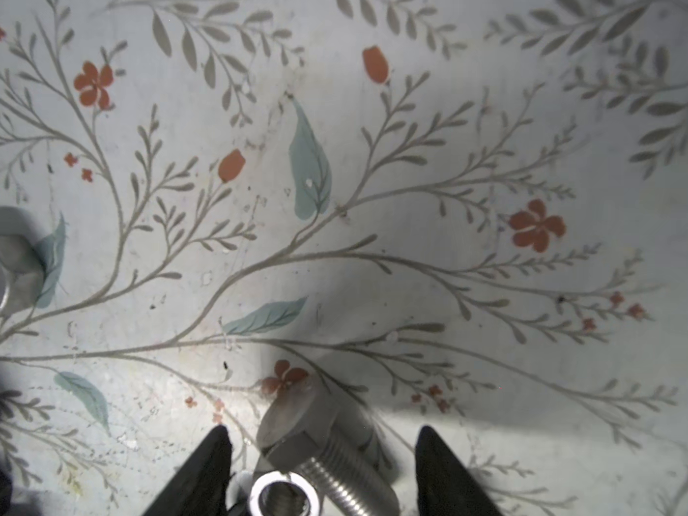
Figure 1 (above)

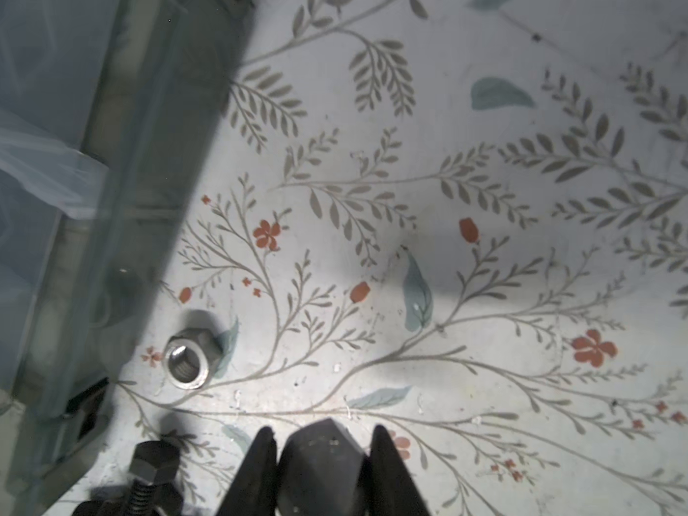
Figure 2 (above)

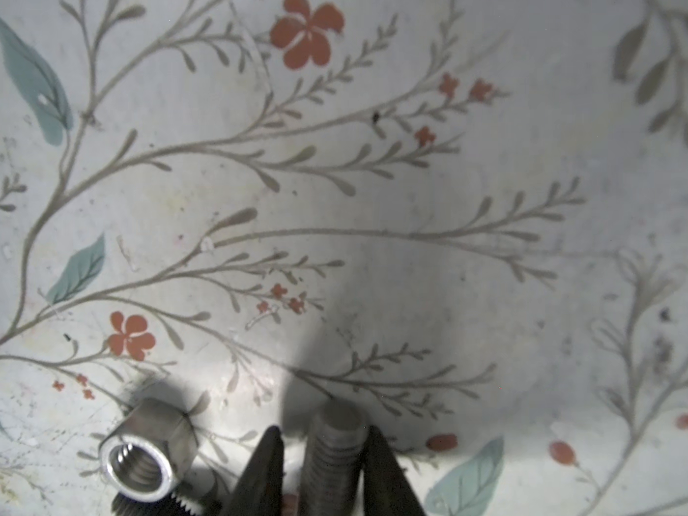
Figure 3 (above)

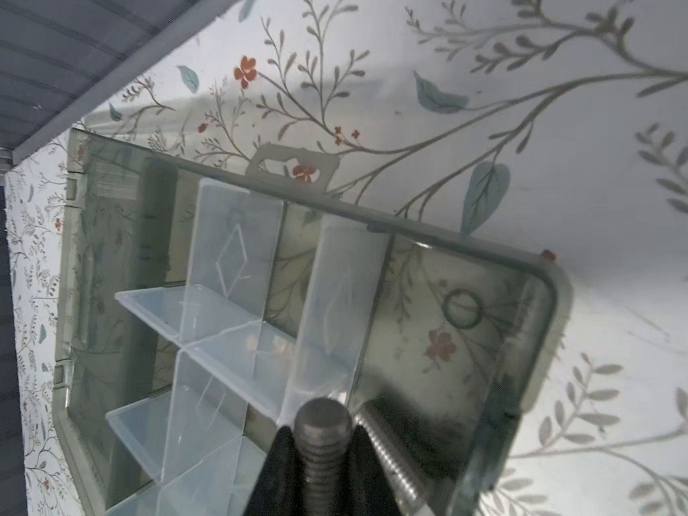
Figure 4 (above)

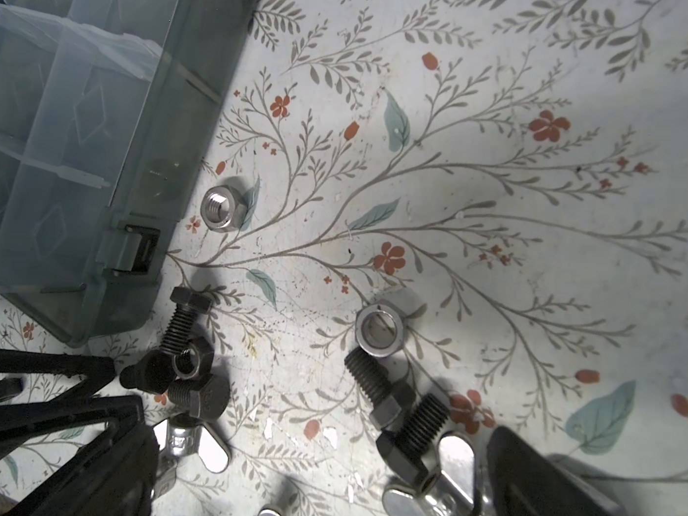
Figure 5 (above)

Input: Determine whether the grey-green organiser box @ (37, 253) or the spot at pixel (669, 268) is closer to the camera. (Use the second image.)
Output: spot at pixel (669, 268)
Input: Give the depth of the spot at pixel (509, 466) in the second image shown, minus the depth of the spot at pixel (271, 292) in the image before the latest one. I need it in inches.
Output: -1.8
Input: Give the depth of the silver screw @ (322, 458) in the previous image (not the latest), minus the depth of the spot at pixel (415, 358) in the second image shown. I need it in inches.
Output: -2.6
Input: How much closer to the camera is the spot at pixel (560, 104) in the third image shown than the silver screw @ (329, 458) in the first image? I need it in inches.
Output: 1.0
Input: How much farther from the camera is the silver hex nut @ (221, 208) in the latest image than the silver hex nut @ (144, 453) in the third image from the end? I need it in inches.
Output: 3.9
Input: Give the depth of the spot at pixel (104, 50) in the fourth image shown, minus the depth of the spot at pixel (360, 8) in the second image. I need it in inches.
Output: 6.5
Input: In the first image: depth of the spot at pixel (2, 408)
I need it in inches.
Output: 4.5
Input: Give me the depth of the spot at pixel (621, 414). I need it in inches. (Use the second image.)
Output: 5.4
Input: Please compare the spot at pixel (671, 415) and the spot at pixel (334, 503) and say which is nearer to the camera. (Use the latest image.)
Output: spot at pixel (671, 415)
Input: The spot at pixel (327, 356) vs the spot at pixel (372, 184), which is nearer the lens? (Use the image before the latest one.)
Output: spot at pixel (327, 356)
